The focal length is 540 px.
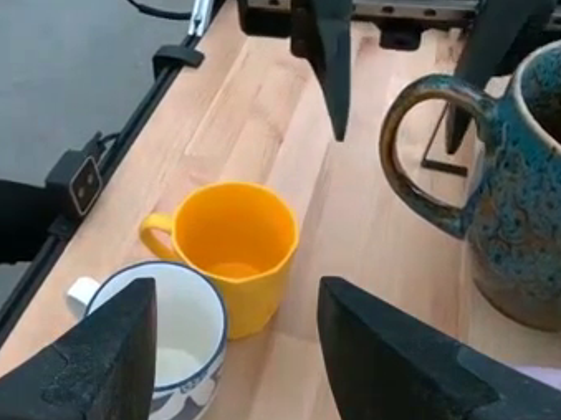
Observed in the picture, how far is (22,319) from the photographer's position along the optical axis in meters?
0.41

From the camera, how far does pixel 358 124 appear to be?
0.60 metres

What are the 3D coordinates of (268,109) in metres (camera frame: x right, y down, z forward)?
(-0.016, -0.113, 0.609)

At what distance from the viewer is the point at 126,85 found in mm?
1953

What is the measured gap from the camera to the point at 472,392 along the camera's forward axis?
6.7 cm

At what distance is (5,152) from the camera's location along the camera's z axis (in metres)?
1.68

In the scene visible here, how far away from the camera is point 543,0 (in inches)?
10.41

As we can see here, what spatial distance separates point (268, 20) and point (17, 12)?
239.2 centimetres

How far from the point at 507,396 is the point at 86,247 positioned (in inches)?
17.56

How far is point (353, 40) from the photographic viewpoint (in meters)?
0.71

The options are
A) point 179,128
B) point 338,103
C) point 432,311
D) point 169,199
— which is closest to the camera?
point 338,103

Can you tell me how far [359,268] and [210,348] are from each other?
0.21 metres

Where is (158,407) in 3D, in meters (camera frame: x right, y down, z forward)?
(-0.071, 0.114, 0.302)

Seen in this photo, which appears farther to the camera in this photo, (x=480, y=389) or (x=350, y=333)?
(x=350, y=333)

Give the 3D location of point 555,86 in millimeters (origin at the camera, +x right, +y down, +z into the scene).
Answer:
(144, -66, 311)

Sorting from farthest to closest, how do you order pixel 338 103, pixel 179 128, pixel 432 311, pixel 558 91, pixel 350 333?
pixel 179 128 → pixel 432 311 → pixel 558 91 → pixel 338 103 → pixel 350 333

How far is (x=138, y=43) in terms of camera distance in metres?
2.14

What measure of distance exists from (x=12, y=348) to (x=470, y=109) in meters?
0.36

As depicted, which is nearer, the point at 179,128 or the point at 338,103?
the point at 338,103

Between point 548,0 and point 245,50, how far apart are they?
0.46m

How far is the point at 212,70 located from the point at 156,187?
0.20m

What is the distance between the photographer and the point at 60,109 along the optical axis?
1.84 metres

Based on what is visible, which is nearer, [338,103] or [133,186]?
[338,103]
